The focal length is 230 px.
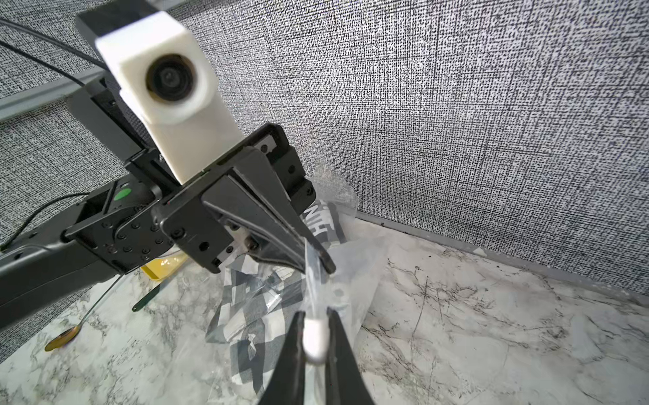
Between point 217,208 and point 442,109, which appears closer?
point 217,208

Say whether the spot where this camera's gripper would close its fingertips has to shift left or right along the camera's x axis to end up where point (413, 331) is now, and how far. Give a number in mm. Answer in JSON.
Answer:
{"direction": "right", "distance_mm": 153}

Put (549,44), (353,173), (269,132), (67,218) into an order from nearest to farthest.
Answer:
(269,132) → (67,218) → (549,44) → (353,173)

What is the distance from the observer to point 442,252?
44.2 cm

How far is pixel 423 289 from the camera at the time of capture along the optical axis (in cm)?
40.0

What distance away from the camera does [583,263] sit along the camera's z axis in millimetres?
364

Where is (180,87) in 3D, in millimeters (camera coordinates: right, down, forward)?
(-53, -40, 89)

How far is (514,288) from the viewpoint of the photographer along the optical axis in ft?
1.207

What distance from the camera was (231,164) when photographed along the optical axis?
0.426 feet

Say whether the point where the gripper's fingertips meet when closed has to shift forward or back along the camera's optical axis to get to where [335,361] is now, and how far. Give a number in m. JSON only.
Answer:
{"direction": "back", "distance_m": 0.025}

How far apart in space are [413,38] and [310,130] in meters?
0.286

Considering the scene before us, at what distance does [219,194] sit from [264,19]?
47.6 cm

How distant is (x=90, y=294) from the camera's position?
590 millimetres

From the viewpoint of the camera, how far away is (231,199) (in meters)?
0.125

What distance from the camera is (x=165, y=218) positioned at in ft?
0.412

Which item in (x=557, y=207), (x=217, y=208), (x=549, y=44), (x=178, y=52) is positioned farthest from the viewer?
(x=557, y=207)

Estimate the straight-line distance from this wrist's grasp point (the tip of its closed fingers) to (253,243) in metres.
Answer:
0.077

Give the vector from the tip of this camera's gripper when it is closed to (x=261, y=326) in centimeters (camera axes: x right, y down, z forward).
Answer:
(-9.2, 15.1, 28.1)

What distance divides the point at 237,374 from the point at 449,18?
0.584m

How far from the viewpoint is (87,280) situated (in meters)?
0.193

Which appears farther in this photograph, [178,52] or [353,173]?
[353,173]

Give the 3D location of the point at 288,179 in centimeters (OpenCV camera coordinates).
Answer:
(-2.1, -1.2, 17.2)

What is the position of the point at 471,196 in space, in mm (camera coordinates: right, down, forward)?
(287, 1, 418)

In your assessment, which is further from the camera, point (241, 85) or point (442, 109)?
point (241, 85)

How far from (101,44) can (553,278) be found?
1.866 feet

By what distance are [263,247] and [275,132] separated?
3.03 inches
